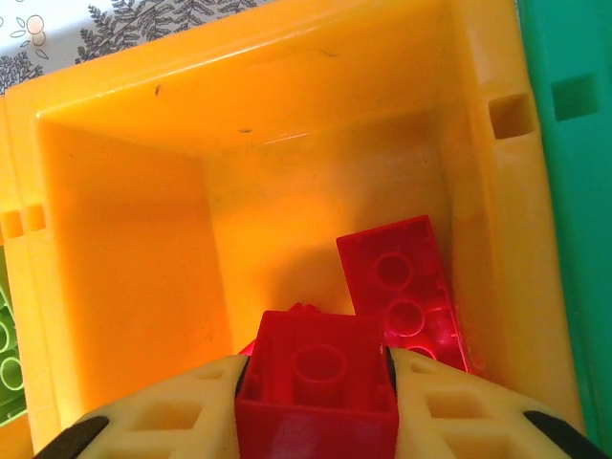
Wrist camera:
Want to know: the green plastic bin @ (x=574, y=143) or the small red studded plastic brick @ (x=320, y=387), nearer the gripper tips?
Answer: the small red studded plastic brick
